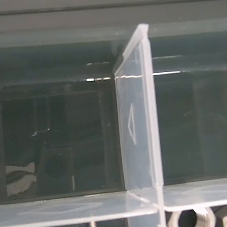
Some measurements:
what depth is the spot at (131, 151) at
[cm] Approximately 14 centimeters
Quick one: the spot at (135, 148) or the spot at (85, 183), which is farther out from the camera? The spot at (85, 183)
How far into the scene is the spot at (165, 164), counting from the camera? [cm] Approximately 16 centimeters
